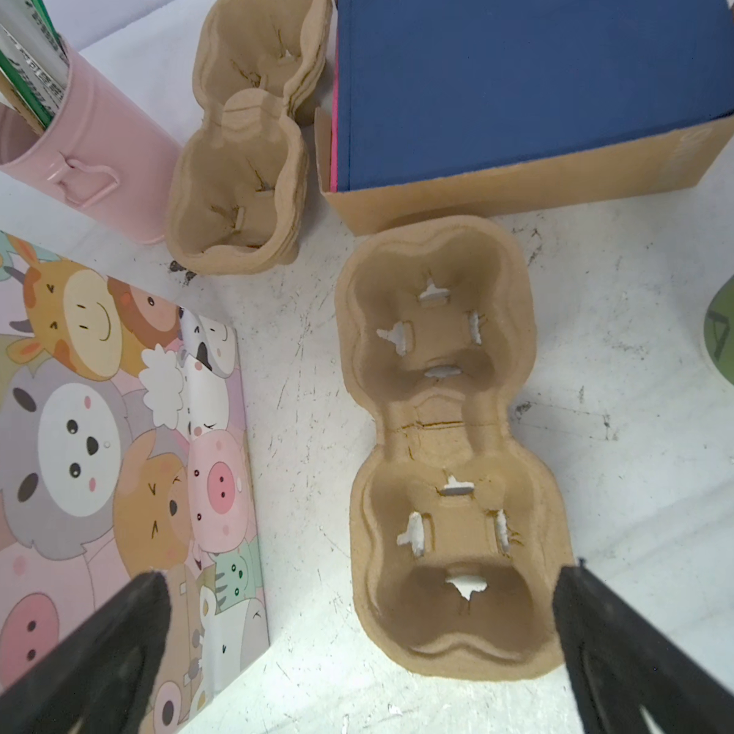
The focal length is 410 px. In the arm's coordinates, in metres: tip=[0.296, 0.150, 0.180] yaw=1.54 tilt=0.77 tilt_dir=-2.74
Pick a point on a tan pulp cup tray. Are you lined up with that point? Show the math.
Tan pulp cup tray: pixel (459, 523)
Where the gripper would land if it went straight down: (458, 506)
Error right in the image ~ -0.001 m
Error up in the image ~ -0.009 m
Image right, in the arm's axes = (cos(yaw), sin(yaw)) = (cos(1.54), sin(1.54)) = (0.031, 1.000)
Image up, in the arm's axes = (-sin(yaw), cos(yaw)) = (-1.000, 0.031)
Move = error right * image right + error up * image up = -0.001 * (0.031, 1.000) + (-0.009) * (-1.000, 0.031) = (0.009, -0.001) m
Target = tip + move = (0.296, 0.150) + (0.009, -0.001) = (0.305, 0.149) m
Length of the move = sqrt(0.009**2 + (-0.001)**2) = 0.009 m
Lined up (within 0.02 m)? 0.009 < 0.02, so yes
